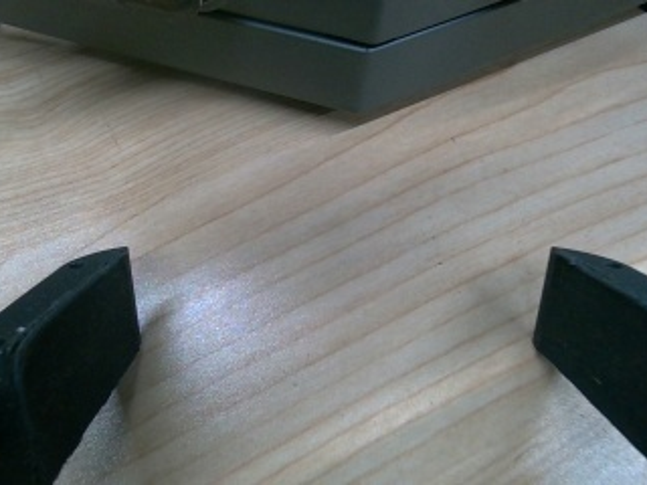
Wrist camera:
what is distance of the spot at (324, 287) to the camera 0.104 metres.
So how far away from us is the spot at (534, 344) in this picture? 0.101 metres.
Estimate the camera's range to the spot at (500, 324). 0.103 metres.
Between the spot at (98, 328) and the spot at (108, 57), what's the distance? 0.101 metres.
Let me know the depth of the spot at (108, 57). 0.134 metres.
